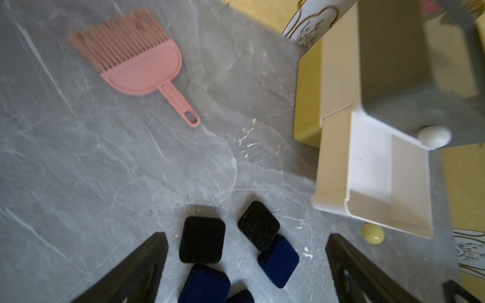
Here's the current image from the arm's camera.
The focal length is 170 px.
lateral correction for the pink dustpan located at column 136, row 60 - left 6.4in
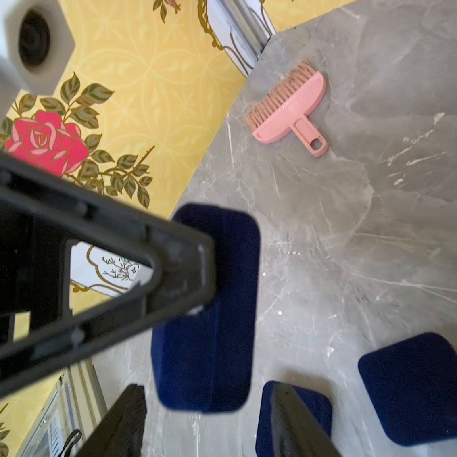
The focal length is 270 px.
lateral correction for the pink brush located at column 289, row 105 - right 5.1in
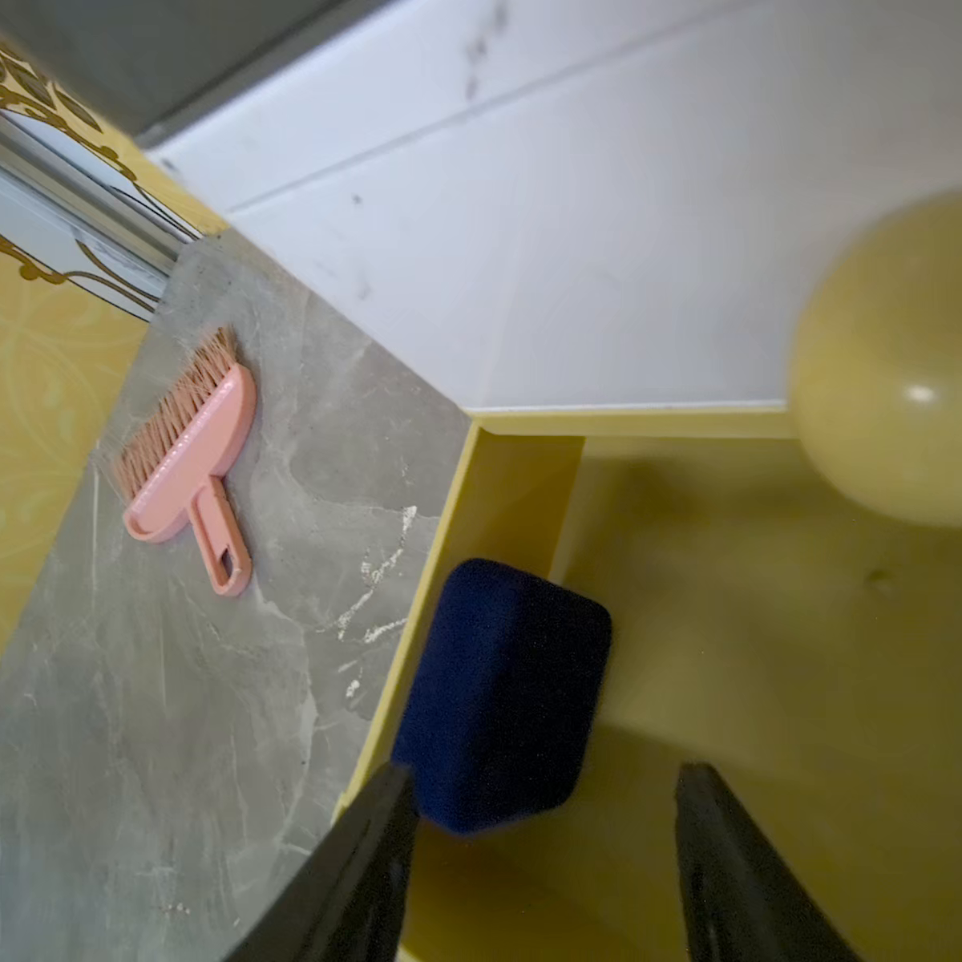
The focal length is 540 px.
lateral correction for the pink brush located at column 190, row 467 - left 8.7in
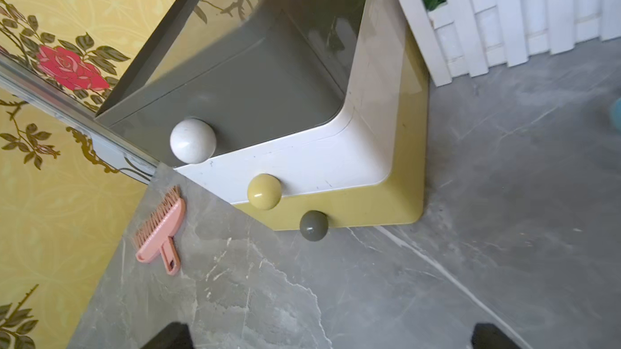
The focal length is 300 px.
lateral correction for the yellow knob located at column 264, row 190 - left 2.0in
